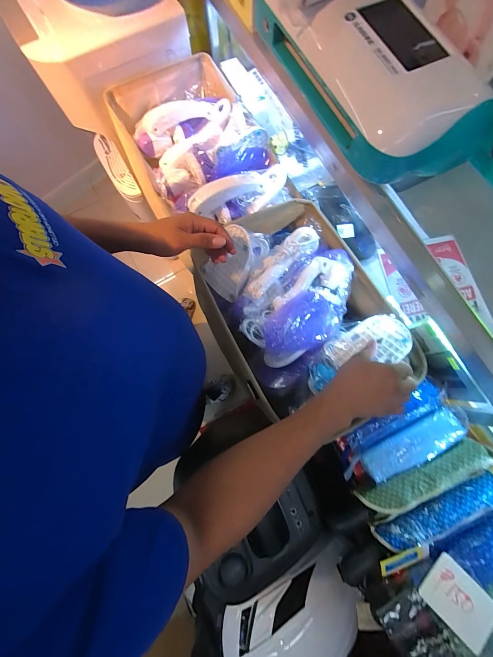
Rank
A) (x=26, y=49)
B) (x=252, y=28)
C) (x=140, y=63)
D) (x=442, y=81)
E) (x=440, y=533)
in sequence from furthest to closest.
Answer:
(x=140, y=63)
(x=26, y=49)
(x=252, y=28)
(x=440, y=533)
(x=442, y=81)

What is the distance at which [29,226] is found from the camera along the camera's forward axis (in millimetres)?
202

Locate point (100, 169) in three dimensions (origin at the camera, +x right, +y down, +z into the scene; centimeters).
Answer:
(-76.4, -85.8, 146.0)

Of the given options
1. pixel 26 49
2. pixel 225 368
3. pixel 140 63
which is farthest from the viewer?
pixel 225 368

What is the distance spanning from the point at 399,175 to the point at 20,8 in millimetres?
876

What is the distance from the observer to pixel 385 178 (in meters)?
0.393

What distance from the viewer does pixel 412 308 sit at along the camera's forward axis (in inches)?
25.82

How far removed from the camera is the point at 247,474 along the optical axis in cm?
35.5

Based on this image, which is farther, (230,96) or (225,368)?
(225,368)

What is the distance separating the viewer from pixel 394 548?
17.27 inches

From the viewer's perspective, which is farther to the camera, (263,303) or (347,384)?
(263,303)

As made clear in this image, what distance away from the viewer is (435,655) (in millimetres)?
404

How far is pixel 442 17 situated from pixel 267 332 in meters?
0.568

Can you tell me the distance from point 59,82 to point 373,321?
0.852m

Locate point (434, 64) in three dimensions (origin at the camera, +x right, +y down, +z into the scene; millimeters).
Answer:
(240, -338, 326)

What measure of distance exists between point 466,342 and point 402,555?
32.6cm

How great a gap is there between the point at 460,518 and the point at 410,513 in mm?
71

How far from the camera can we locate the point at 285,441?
0.375 meters

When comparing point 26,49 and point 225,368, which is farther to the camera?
point 225,368

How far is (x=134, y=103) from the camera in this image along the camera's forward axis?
26.55 inches

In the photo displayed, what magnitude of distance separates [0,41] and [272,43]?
1.315 m

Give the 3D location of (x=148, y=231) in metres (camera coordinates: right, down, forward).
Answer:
(-0.143, -0.149, 0.415)

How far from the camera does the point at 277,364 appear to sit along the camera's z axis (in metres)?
0.523
